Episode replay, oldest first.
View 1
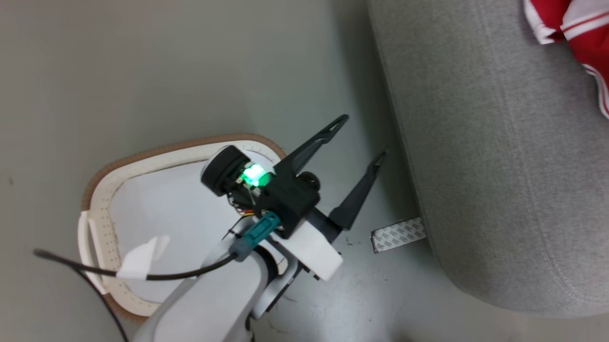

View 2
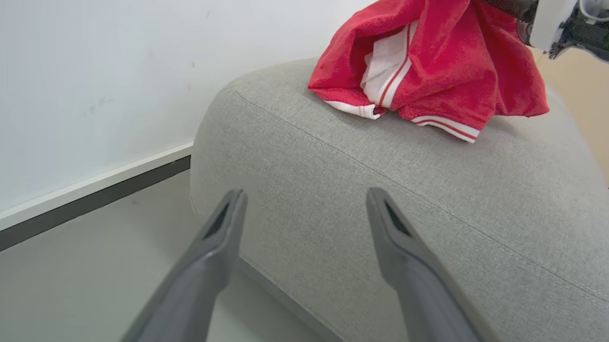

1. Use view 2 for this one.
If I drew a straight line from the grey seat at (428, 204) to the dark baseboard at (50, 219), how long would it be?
595 millimetres
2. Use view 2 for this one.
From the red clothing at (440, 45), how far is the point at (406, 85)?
53 millimetres
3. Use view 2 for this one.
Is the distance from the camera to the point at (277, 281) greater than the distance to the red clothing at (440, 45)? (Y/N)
Y
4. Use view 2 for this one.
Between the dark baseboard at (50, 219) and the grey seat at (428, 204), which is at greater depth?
the dark baseboard
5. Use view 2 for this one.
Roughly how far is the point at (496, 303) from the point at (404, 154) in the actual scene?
160 millimetres
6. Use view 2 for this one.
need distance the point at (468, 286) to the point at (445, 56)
230 millimetres
